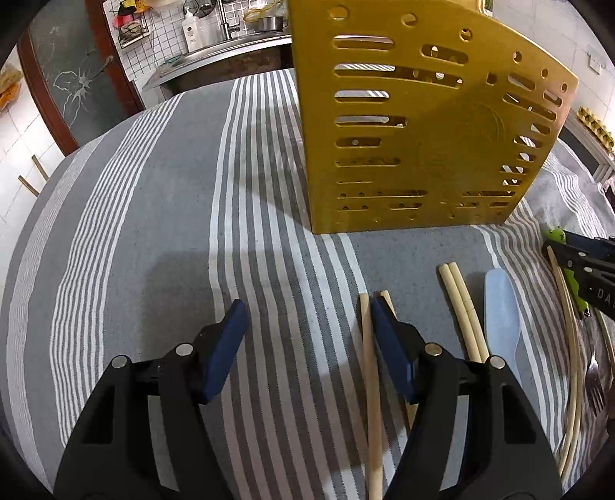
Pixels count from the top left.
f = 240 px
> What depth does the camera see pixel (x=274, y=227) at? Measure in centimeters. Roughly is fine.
15cm
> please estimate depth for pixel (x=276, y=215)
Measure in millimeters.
150mm
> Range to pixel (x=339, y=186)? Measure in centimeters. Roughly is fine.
11cm
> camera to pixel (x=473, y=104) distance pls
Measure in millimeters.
66mm
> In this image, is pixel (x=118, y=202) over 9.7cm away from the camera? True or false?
True
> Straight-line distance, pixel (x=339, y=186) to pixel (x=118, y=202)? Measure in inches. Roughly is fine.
8in
